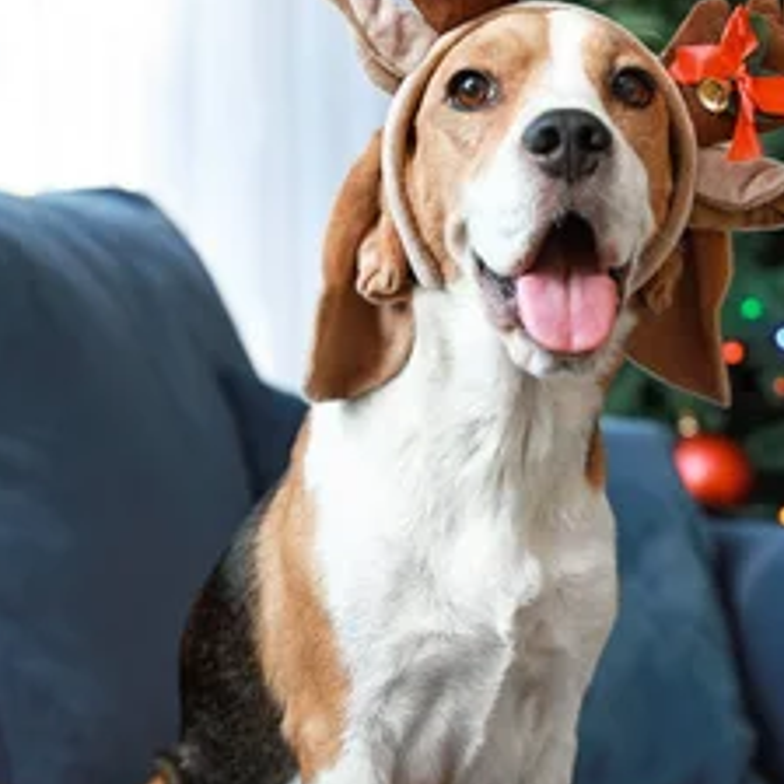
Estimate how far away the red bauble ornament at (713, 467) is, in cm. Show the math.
Opposite edges: (677, 471), (752, 471)
True size ~ 9.0 cm
Apparent size = 752 - 677 = 75 px
Focal length ~ 2470 px
Distance = focal length * true size / apparent size = 2470 * 9.0 / 75 = 296.4 cm
